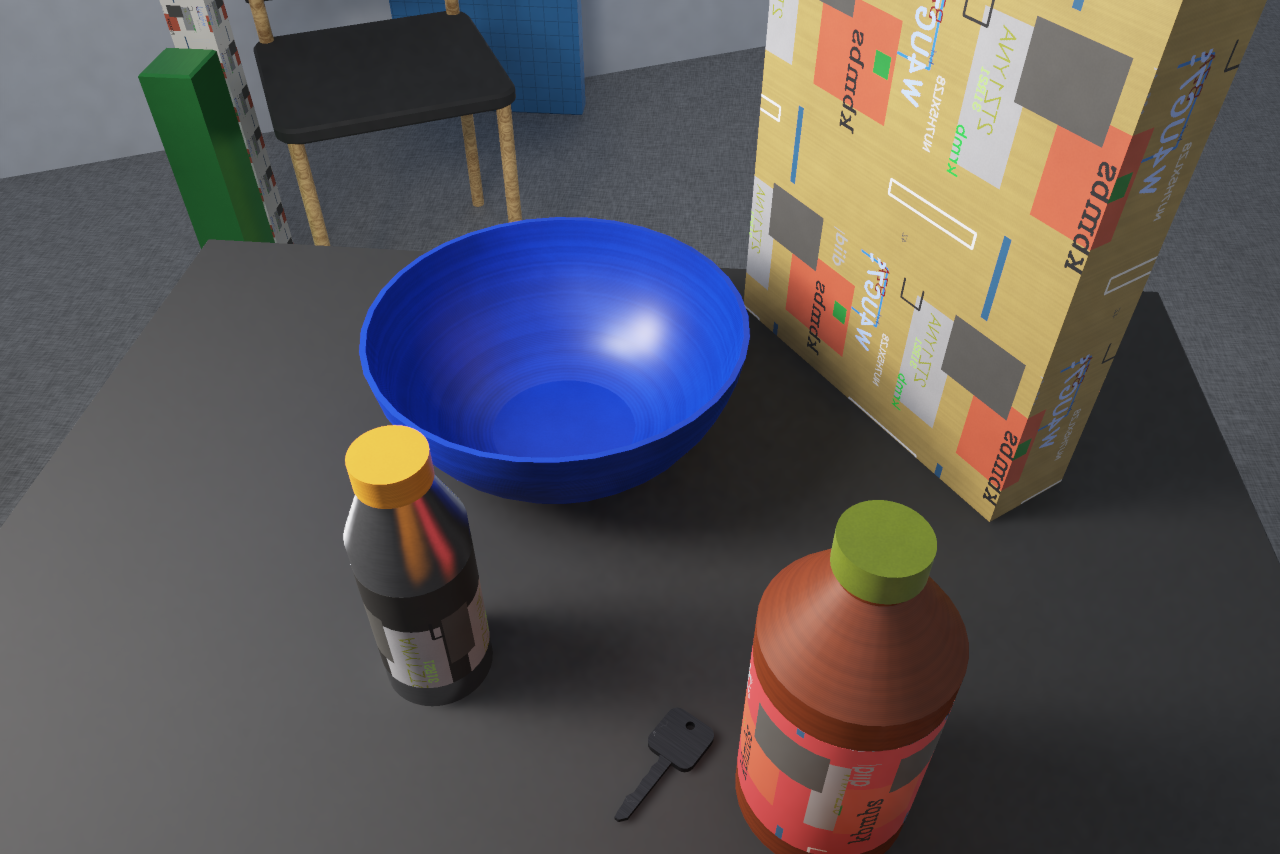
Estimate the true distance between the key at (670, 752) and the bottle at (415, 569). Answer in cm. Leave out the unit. 13.5
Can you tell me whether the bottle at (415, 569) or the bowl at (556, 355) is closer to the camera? bottle
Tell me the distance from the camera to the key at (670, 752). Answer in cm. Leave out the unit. 42.0
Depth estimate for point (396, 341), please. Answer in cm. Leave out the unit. 53.4
